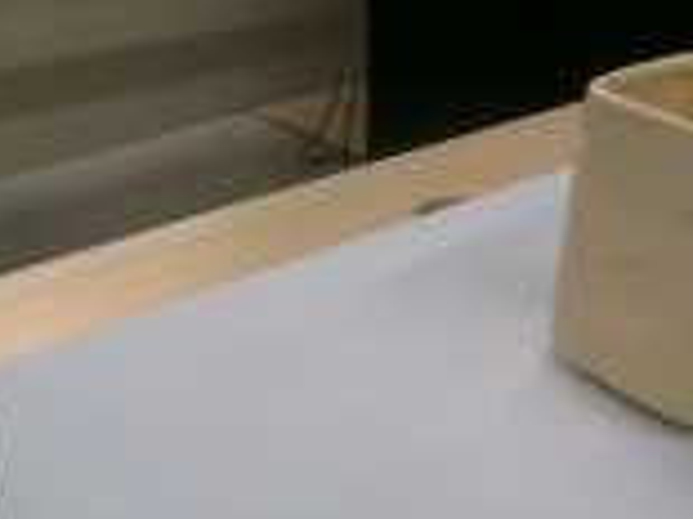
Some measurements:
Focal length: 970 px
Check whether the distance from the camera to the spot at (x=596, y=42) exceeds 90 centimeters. yes
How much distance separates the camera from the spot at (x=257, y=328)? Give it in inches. 15.2 inches
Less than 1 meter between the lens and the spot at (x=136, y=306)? yes
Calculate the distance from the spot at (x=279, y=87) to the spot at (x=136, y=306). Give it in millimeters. 1417 millimeters
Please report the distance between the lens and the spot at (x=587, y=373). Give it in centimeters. 36.0 centimeters
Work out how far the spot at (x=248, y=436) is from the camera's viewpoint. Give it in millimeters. 328 millimeters
